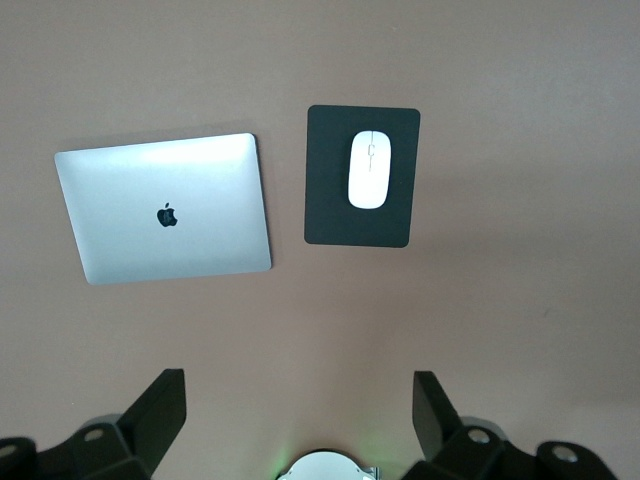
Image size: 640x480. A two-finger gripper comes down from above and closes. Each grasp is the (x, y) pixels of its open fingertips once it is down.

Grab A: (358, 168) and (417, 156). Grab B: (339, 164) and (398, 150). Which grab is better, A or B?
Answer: B

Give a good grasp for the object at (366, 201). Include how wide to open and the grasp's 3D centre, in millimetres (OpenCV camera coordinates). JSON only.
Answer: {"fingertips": [[342, 168], [394, 170]], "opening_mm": 78, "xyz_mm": [67, -112, 578]}

